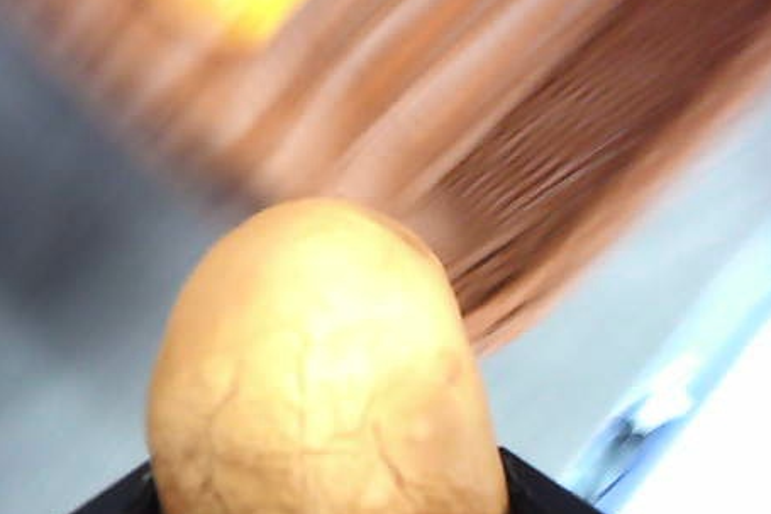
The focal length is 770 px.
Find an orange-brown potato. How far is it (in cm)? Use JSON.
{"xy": [329, 479], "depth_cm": 9.3}
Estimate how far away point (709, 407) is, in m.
0.396
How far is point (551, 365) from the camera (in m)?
0.363
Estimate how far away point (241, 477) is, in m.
0.096
